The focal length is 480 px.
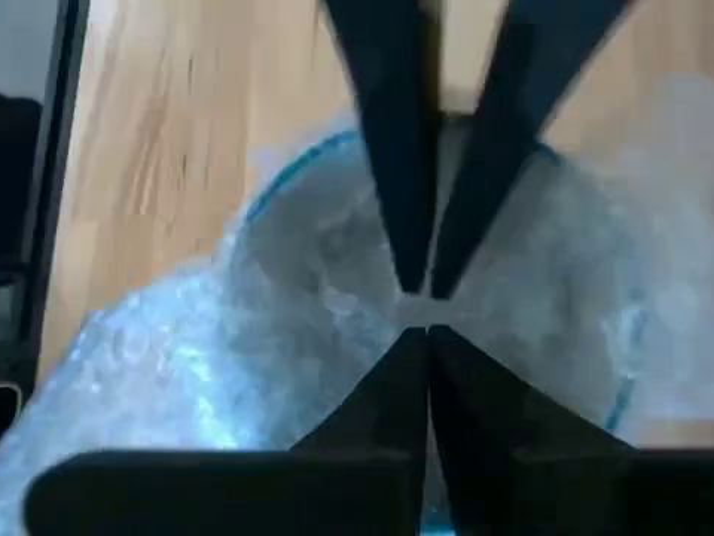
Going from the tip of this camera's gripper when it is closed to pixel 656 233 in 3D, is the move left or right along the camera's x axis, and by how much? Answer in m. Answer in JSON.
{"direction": "right", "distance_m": 0.100}

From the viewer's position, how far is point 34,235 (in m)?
0.239

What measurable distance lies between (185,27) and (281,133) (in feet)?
0.267

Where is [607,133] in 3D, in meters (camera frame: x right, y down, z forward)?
(0.104, -0.056, 0.193)

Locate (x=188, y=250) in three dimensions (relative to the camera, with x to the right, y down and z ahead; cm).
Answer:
(-7.5, -0.8, 22.2)

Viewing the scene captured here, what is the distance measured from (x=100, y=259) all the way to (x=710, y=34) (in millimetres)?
286

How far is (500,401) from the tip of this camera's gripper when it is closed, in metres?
0.040

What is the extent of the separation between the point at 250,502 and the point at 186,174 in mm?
216

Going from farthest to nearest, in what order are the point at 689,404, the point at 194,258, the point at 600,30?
1. the point at 194,258
2. the point at 689,404
3. the point at 600,30

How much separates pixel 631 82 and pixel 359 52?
0.174 meters

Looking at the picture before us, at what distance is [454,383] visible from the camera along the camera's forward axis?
7.6cm

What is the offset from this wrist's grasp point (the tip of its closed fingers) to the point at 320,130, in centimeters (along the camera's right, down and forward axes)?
(-3.4, -8.1, 11.1)

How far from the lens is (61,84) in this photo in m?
0.255

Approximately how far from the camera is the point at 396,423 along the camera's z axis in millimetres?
62

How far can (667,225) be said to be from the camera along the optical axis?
18.1 cm

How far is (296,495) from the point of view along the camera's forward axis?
0.113ft

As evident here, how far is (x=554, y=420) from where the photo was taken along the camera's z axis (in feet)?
0.204

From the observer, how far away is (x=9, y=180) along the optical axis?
9.72 inches

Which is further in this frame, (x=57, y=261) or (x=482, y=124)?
(x=57, y=261)

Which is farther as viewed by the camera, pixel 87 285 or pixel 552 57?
pixel 87 285

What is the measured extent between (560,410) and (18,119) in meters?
0.290

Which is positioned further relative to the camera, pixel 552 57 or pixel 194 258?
pixel 194 258

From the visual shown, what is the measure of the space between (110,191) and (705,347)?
26.4cm

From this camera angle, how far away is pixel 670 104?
0.623 feet

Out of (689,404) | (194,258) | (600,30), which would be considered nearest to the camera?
(600,30)

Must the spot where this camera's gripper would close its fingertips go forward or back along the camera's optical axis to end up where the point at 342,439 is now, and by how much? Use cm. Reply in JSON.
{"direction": "back", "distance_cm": 5.0}

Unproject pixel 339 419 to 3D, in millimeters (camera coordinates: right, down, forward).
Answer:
(-2, 20, 64)
